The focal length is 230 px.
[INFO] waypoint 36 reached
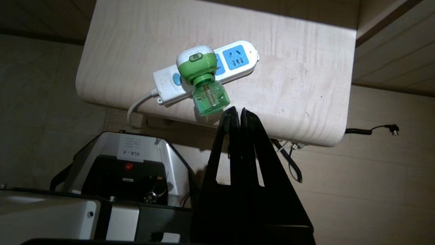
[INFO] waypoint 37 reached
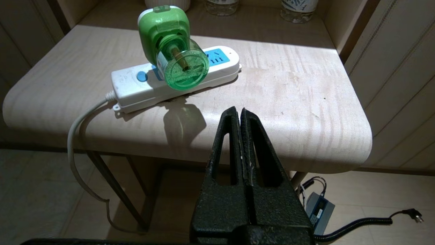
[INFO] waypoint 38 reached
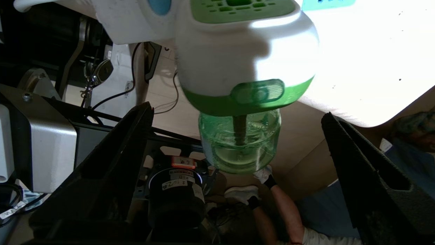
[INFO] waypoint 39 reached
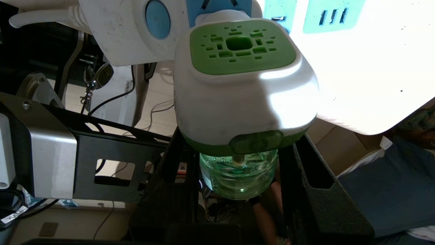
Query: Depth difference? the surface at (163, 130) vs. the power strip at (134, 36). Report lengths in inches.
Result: 45.4 inches
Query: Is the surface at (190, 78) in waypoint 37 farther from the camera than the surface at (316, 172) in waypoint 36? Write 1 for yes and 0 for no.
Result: 0
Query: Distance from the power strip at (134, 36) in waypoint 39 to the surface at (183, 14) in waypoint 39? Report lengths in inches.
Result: 1.2 inches
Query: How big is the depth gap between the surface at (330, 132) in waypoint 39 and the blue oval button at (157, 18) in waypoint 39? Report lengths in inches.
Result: 50.8 inches
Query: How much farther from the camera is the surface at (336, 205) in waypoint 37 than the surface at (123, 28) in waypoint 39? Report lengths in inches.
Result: 36.2 inches
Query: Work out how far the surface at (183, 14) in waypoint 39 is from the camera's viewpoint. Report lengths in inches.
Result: 4.7 inches
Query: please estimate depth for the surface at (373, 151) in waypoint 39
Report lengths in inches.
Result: 44.8 inches
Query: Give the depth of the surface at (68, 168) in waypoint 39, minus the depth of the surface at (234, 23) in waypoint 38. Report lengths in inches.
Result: 10.3 inches
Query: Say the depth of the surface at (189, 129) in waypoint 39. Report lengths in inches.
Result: 2.9 inches
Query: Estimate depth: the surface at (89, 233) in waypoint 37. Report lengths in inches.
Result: 35.9 inches
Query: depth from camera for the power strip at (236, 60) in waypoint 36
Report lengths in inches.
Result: 14.5 inches
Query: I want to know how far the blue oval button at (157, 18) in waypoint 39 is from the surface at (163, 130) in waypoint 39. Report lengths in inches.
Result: 47.1 inches
